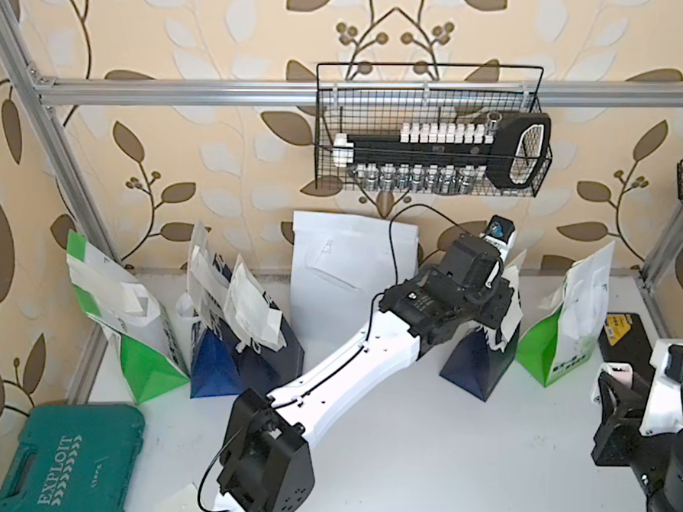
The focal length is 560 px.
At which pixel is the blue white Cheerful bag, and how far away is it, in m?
(216, 369), 1.008 m
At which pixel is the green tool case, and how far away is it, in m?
(66, 489), 0.872 m
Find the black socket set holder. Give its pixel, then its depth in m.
(510, 149), 0.847 m
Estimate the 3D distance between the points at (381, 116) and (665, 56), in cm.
46.1
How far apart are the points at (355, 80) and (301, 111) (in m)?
0.109
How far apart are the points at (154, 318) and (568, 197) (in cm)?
81.5
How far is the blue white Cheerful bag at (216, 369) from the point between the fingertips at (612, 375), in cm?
65.5
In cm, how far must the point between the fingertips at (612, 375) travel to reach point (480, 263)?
19.3
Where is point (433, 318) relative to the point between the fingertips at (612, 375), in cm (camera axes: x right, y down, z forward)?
-19.6, -6.3, 1.6
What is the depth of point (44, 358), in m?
1.019
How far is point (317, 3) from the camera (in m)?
0.843
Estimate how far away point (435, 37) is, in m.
0.882
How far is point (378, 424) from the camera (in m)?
0.959
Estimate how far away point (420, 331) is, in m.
0.629
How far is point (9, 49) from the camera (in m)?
0.872
